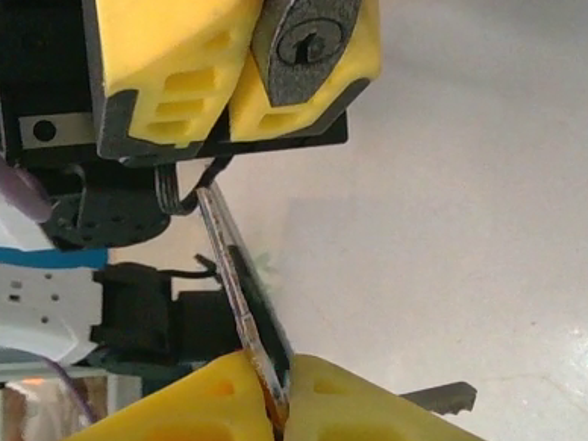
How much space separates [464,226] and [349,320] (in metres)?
0.125

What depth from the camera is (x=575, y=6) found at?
175 mm

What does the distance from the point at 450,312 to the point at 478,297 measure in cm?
2.0

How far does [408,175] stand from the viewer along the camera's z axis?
274mm

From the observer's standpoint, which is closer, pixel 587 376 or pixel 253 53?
pixel 253 53

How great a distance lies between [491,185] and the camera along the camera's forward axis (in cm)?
21.5

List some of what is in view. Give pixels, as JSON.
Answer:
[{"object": "key", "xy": [238, 267]}]

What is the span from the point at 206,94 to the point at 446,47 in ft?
0.502

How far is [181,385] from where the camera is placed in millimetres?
82

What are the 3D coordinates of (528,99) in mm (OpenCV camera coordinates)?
(77, -40, 196)

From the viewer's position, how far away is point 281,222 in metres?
0.470

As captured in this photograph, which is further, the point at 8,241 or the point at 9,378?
the point at 9,378

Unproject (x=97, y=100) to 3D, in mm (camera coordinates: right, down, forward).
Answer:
(-42, -26, 124)

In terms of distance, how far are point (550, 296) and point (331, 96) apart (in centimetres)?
10.2

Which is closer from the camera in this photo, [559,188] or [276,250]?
[559,188]

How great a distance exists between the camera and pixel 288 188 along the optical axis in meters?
0.452

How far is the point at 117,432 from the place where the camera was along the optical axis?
70 millimetres

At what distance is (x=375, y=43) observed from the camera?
117 mm
